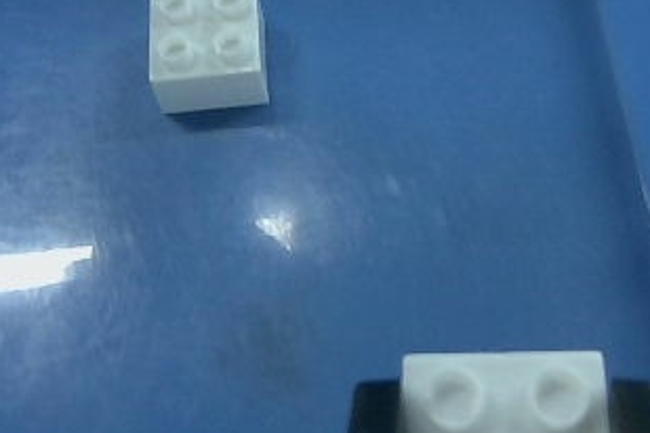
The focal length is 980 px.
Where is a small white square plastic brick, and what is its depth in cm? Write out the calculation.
Pixel: (207, 32)
Endpoints: (150, 53), (263, 43)
Size in pixels = √((263 - 150)² + (53 - 43)²) = 113 px
Real size ≈ 3.3 cm
Distance from the camera = focal length · real size / size in pixels = 980 · 3.3 / 113 = 28.6 cm
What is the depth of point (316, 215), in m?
0.282
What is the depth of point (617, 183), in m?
0.289
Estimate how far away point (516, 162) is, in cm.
29.3
